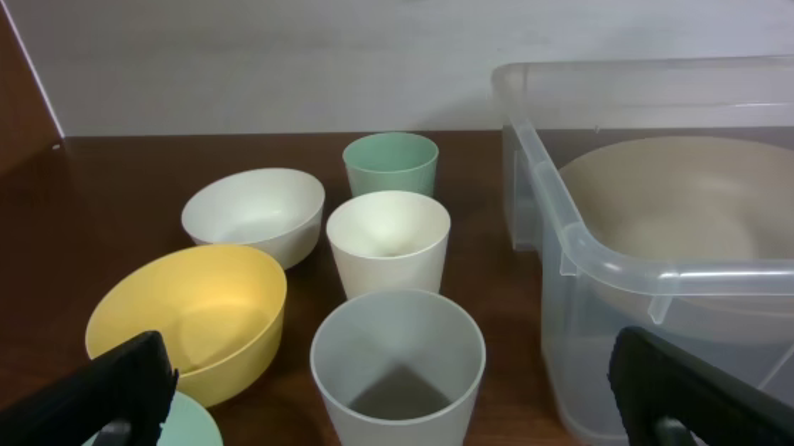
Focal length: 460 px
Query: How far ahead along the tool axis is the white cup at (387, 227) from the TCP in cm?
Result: 21.5
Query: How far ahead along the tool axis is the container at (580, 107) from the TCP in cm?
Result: 32.1
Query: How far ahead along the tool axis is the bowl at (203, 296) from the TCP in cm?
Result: 20.2
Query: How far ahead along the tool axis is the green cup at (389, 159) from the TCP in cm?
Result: 31.0
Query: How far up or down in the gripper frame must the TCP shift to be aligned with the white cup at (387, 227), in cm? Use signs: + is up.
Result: -9.7
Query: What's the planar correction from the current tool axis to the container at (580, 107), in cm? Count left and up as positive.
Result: [-15.9, -3.8]
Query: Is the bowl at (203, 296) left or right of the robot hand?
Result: left
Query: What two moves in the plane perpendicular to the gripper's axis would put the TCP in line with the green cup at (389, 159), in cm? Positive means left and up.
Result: [0.7, -8.3]
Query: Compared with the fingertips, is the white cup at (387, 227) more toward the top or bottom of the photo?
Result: top
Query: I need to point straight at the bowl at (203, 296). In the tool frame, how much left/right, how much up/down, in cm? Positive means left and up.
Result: [14.4, -14.9]
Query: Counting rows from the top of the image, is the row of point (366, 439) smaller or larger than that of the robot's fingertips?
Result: larger
